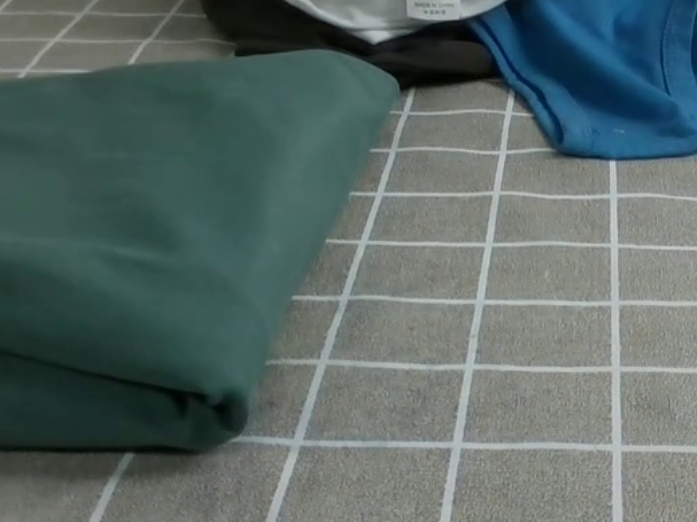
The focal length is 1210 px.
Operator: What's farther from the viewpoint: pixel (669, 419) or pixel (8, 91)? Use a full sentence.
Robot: In this photo, of pixel (669, 419) and pixel (8, 91), the more distant one is pixel (8, 91).
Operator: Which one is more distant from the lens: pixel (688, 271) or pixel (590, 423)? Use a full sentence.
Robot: Comparing pixel (688, 271) with pixel (590, 423), the object at greater depth is pixel (688, 271).
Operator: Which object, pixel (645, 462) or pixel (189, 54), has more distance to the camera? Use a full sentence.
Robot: Of pixel (645, 462) and pixel (189, 54), the one sitting further away is pixel (189, 54).
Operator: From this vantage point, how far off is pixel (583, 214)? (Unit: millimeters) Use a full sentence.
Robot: From the lens, pixel (583, 214) is about 479mm away.
